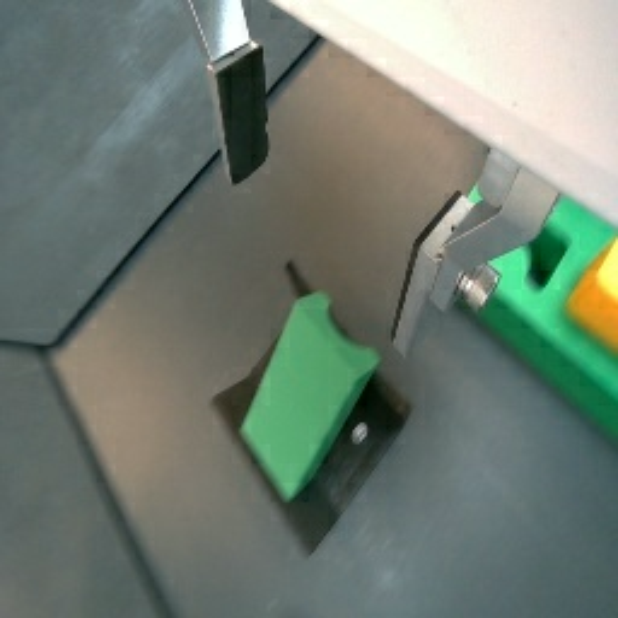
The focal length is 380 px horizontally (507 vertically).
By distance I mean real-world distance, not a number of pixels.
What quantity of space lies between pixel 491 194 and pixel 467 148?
30.6 centimetres

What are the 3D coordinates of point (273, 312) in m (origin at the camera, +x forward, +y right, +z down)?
(0.361, -0.027, 0.003)

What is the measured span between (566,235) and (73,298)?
1.481ft

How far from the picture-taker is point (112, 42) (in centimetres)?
36.6

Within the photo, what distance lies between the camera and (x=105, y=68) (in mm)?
367

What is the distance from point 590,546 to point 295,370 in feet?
0.766

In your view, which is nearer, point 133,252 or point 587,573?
point 587,573

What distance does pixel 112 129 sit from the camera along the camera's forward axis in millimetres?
378

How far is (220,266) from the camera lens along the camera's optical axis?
0.384m

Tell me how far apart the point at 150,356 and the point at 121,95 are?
0.652 feet

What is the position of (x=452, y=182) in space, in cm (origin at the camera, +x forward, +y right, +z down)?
(35.8, 14.4, -9.1)

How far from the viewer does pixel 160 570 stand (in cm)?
32.3

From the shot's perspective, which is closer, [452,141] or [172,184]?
[452,141]

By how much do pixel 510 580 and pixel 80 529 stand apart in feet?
1.131

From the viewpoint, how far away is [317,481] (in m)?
0.309

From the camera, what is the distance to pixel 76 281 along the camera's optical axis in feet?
1.279

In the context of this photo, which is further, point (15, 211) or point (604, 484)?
point (15, 211)

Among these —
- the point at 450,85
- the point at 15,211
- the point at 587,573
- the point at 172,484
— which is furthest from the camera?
the point at 15,211

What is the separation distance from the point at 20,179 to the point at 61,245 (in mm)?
56

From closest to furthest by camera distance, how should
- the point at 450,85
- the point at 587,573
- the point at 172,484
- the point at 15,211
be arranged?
the point at 450,85 → the point at 587,573 → the point at 172,484 → the point at 15,211

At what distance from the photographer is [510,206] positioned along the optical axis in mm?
89

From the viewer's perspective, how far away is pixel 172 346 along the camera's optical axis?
1.223 ft

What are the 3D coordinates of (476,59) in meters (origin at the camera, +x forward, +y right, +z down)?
(0.068, 0.032, -0.034)
